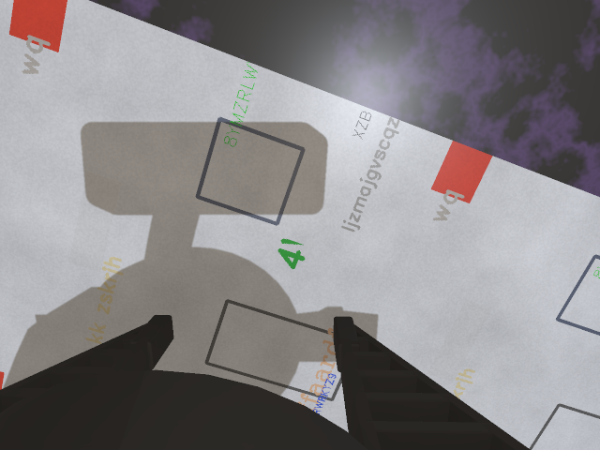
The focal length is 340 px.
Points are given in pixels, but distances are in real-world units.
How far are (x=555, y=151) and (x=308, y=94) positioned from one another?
0.086 metres

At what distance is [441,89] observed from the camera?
11.1cm

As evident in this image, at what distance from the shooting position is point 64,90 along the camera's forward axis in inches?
4.32

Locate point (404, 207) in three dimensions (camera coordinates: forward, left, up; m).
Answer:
(0.121, -0.037, 0.006)

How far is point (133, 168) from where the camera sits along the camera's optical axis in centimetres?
11.6

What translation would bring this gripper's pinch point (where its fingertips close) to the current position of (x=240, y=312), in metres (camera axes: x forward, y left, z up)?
(0.008, 0.006, 0.003)

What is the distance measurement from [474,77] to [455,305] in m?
0.080

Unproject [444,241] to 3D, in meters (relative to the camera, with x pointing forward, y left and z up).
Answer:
(0.124, -0.052, -0.006)

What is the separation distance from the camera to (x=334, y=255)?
12.5 centimetres

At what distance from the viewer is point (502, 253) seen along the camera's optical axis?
0.412ft

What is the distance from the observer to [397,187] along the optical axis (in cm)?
11.9

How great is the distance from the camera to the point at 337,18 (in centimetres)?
10.6

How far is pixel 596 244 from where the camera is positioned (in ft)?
0.410

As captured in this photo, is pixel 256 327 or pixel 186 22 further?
pixel 256 327

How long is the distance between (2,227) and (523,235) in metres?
0.185

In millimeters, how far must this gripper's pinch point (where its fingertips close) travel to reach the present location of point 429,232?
71

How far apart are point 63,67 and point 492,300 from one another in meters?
0.168

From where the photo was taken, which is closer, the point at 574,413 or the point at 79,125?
the point at 79,125

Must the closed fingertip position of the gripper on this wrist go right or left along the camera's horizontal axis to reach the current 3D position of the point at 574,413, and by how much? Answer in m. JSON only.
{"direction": "right", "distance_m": 0.131}

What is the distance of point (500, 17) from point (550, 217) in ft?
0.227

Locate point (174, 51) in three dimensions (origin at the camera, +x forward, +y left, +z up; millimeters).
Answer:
(107, 39, 54)

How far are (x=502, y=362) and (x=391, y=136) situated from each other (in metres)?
0.100

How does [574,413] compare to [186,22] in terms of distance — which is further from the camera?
[574,413]

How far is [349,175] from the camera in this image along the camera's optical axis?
4.63 inches
